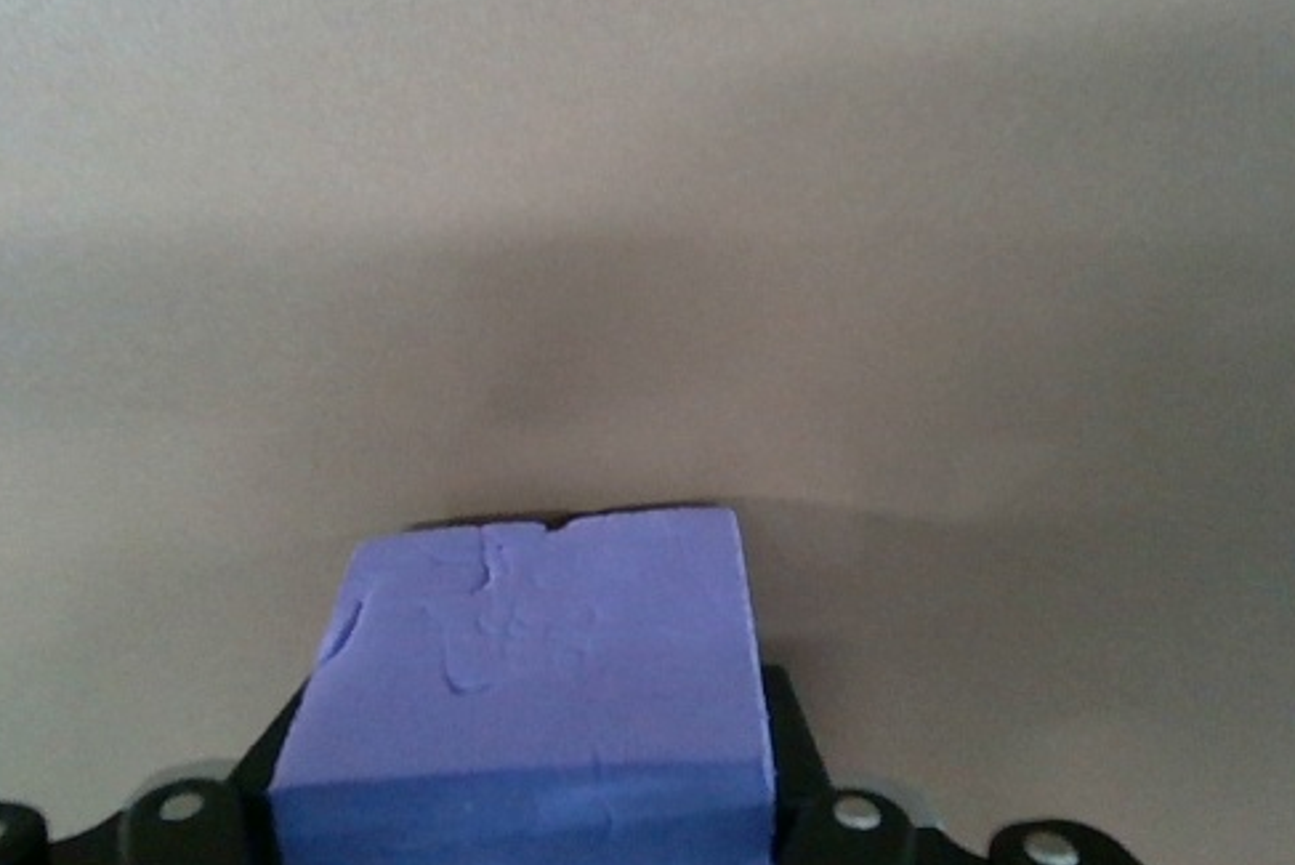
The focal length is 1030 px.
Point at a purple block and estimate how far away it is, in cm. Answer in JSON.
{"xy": [522, 786], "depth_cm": 11.3}
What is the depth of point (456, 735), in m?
0.118
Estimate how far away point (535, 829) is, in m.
0.114
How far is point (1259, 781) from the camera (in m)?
0.178
